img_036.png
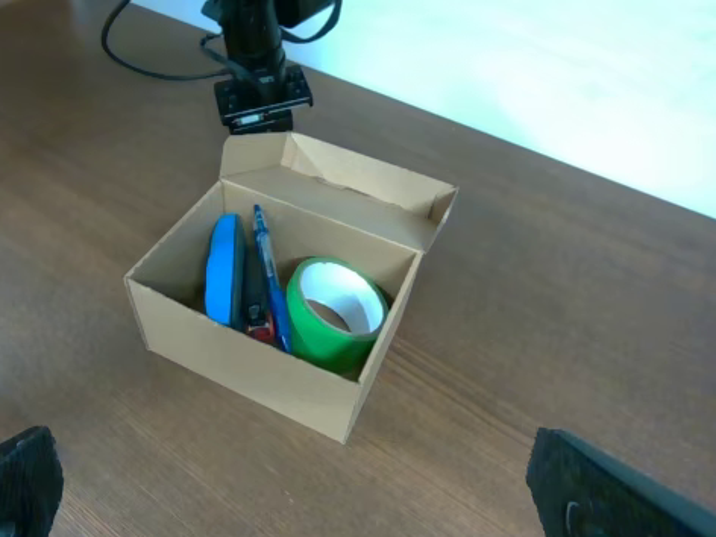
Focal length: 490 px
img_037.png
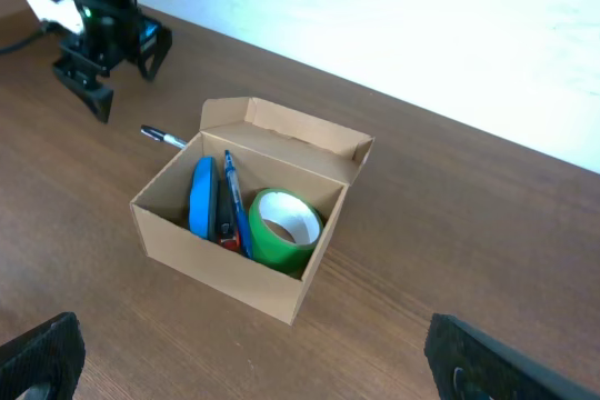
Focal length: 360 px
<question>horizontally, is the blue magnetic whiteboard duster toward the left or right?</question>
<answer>left</answer>
